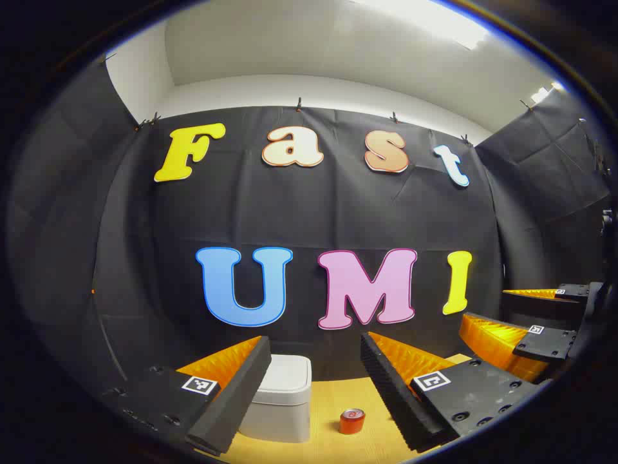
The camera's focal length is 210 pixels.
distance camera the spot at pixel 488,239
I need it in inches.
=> 27.2 inches
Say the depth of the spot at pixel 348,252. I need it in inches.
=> 26.4 inches
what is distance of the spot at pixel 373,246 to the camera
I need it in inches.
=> 26.8 inches
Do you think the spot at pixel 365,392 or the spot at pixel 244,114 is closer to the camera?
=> The spot at pixel 365,392
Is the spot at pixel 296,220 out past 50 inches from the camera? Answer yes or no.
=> No
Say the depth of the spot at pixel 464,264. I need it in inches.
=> 26.5 inches
